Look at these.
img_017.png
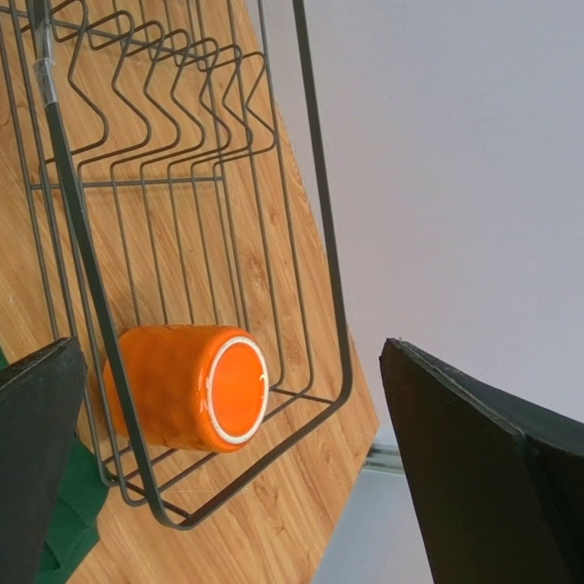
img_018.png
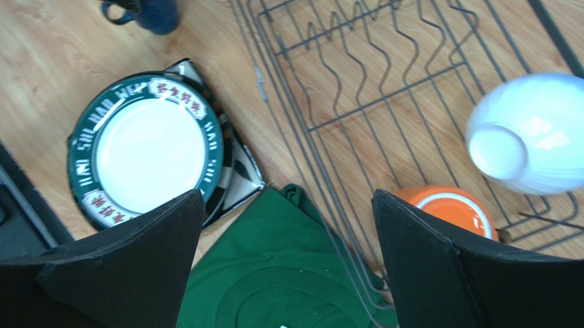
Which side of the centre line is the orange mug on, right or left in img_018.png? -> right
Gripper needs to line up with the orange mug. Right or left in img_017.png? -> left
